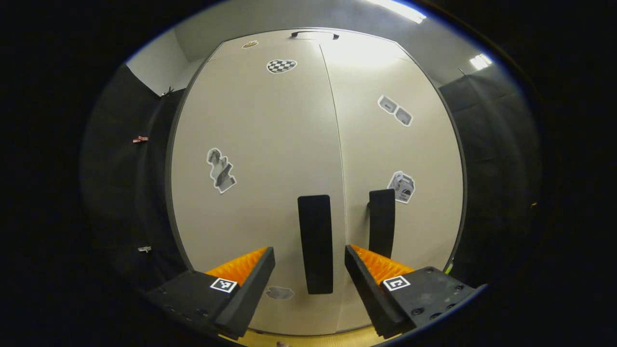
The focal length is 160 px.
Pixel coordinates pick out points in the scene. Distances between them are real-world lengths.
The vector from the spot at <197, 225> to the spot at <212, 178> has a length of 93 mm.
The distance from the camera to the spot at <250, 99> comes out to 201 mm.
The spot at <266, 173> lies at roughly 190 mm from the camera.
The range from the camera to the spot at <261, 227> is 185 mm.
Between the spot at <352, 262> and the spot at <212, 178>, the object deeper in the scene is the spot at <212, 178>.
Measured from the camera, the spot at <266, 211> is 187 mm away.
